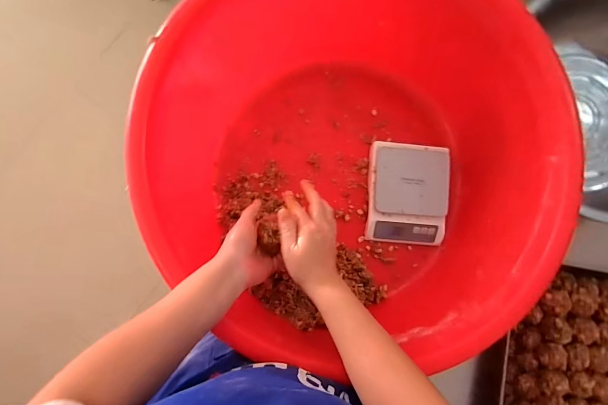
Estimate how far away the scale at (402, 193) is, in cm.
63.7
